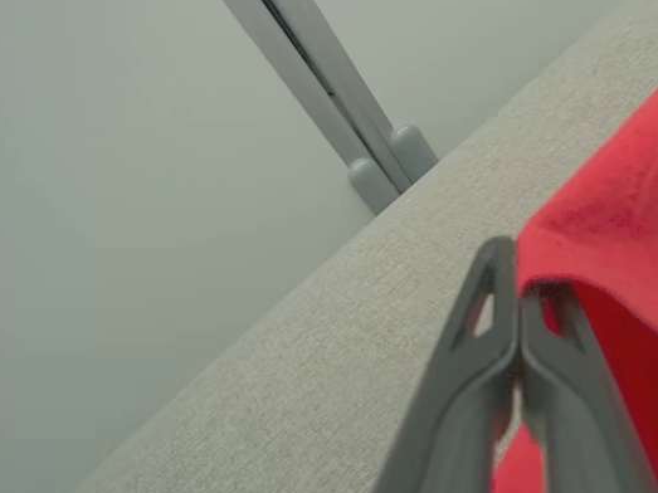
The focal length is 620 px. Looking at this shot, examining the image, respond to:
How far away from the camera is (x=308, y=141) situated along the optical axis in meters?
0.723

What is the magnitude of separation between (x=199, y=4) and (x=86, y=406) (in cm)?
42.4

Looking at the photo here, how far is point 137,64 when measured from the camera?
0.634 m

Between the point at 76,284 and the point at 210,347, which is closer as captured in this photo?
the point at 76,284

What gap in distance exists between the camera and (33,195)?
2.089 ft

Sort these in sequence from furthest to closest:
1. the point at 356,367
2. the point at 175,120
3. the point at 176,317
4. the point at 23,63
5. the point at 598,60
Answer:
the point at 176,317 > the point at 175,120 > the point at 23,63 > the point at 598,60 > the point at 356,367

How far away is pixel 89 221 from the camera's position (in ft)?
2.172

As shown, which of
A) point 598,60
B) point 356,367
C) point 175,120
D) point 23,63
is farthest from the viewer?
point 175,120

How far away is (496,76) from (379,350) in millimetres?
598

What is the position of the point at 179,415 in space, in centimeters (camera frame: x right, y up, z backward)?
(-7.6, -8.9, -35.8)

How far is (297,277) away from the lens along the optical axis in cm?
76.4

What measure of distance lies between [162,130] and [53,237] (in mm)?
140

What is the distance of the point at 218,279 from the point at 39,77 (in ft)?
0.843

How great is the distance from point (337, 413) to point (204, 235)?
0.462 m

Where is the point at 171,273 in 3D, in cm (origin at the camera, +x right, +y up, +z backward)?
(-15.8, -2.8, -70.9)

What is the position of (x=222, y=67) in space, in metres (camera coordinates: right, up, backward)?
(-0.104, 0.181, -0.663)

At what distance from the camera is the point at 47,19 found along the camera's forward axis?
23.49 inches

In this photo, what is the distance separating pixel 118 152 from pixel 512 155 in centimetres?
43.0

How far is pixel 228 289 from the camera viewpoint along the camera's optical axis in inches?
29.12

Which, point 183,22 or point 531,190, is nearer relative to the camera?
point 531,190

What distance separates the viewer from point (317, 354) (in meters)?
0.316

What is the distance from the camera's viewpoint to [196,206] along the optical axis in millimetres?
696

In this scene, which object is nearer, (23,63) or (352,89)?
(23,63)
